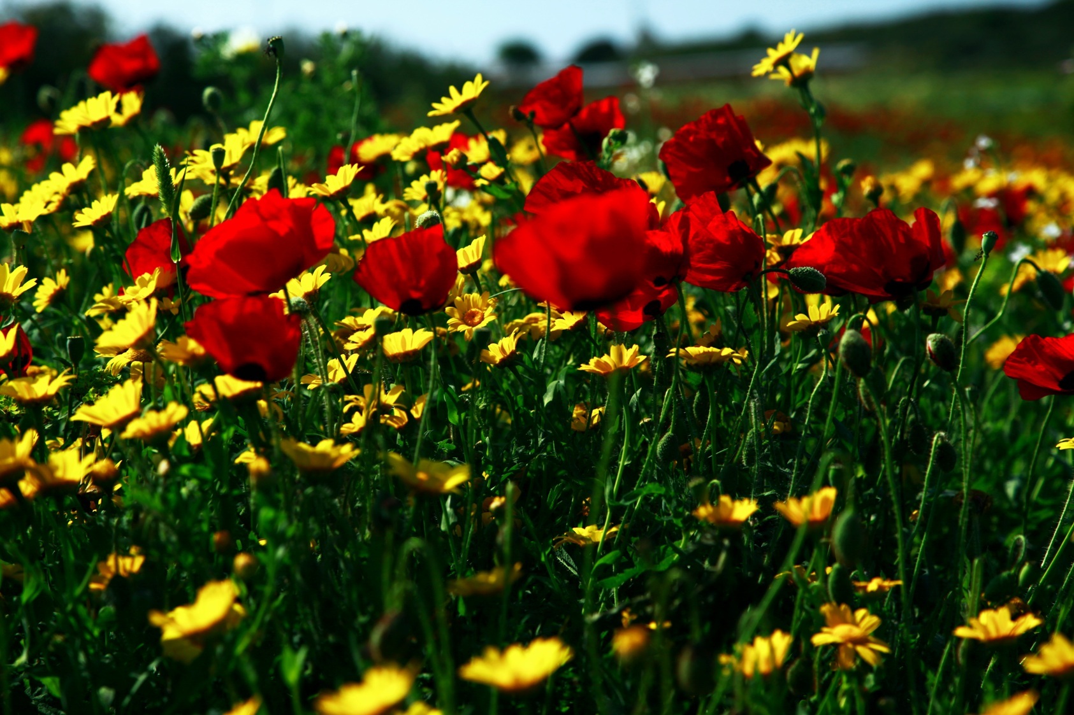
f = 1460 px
[request] What's the 3D distance the red poppy at x=876, y=253 to the green seed pod at x=163, y=178 in m?
[reply] 0.319 metres
[request] Looking at the picture, what's the actual width of the green seed pod at x=163, y=178 in m?
[reply] 0.006 metres
[request] If you measured the red poppy at x=876, y=253 with a tape, what would you get along its longest side in m?
[reply] 0.071 metres
